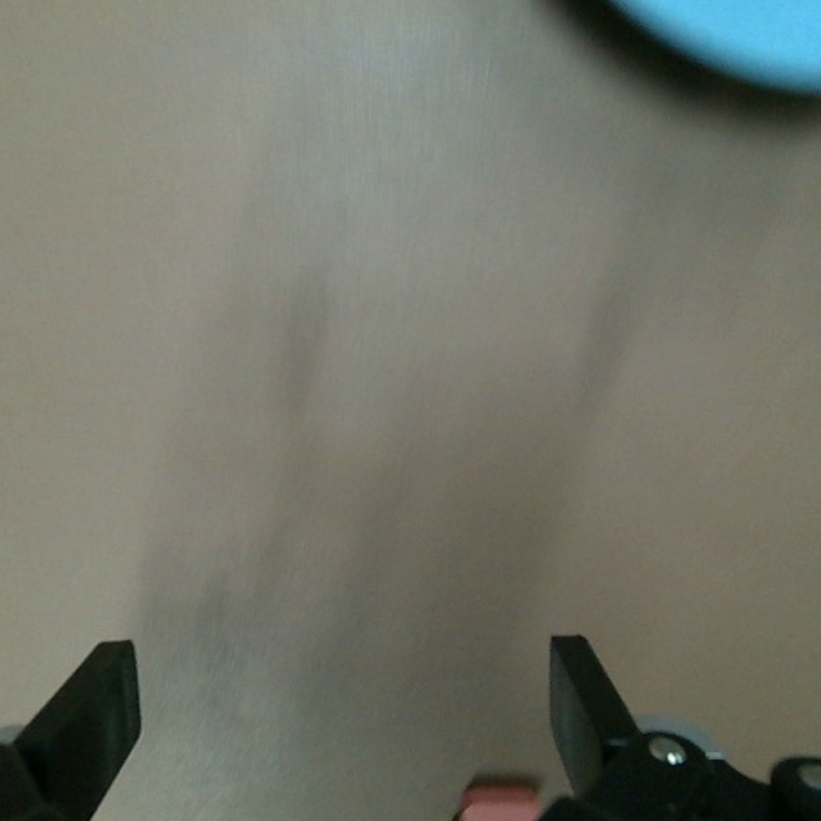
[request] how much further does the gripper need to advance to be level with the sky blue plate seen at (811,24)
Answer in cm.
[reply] 5.0 cm
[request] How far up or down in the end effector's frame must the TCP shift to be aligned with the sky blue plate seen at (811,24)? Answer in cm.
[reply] 16.0 cm up
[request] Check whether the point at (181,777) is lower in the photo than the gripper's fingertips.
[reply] Yes
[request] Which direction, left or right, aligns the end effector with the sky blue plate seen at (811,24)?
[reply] Right
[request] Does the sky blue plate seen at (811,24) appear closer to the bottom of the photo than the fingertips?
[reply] No
